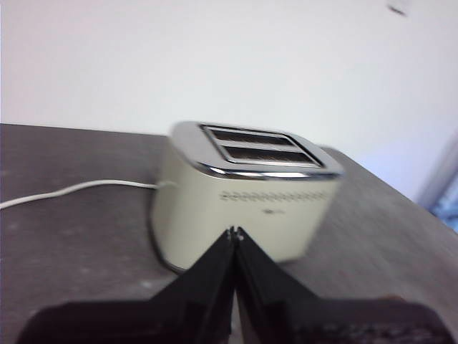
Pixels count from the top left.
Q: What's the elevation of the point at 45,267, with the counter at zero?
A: 0.0 cm
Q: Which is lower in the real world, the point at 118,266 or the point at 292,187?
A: the point at 118,266
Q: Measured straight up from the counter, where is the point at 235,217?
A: 11.6 cm
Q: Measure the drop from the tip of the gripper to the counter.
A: 26.4 cm
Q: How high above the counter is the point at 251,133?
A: 17.7 cm
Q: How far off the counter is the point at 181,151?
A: 17.6 cm
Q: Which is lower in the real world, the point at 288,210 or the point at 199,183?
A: the point at 288,210
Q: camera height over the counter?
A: 34.7 cm
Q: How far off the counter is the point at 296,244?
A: 5.8 cm
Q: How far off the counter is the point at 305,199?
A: 14.4 cm
